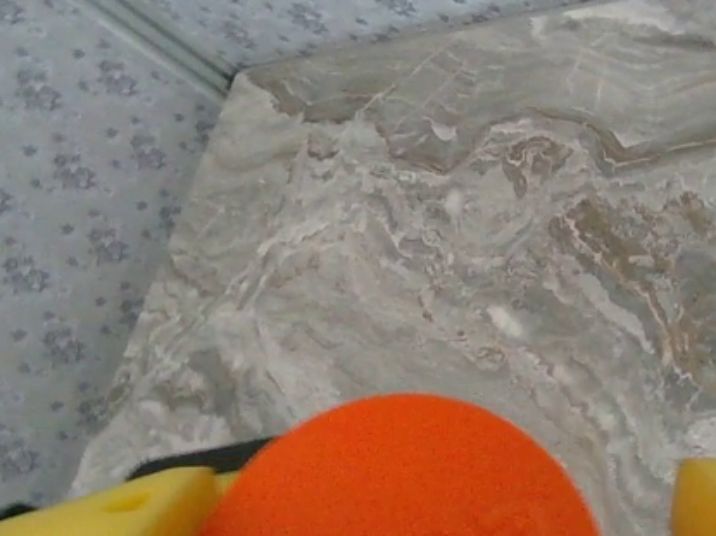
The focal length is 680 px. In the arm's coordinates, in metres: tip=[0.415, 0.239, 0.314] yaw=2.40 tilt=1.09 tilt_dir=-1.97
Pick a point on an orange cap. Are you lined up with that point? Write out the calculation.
Orange cap: at (408, 524)
Spot straight below the gripper: (446, 496)
Error right in the image ≈ 0.005 m, after correcting for the viewing angle (in raw pixels, the point is left of the landing spot)
Error up in the image ≈ -0.006 m
Image right, in the arm's axes = (cos(yaw), sin(yaw)) = (cos(2.40), sin(2.40)) = (-0.737, 0.675)
Image up, in the arm's axes = (-sin(yaw), cos(yaw)) = (-0.675, -0.737)
Move = error right × image right + error up × image up = 0.005 × (-0.737, 0.675) + (-0.006) × (-0.675, -0.737) = (0.000, 0.008) m
Target = tip + move = (0.415, 0.239) + (0.000, 0.008) = (0.415, 0.247) m
Length of the move = √(0.000² + 0.008²) = 0.008 m
Lined up (within 0.02 m)? 0.008 < 0.02, so yes
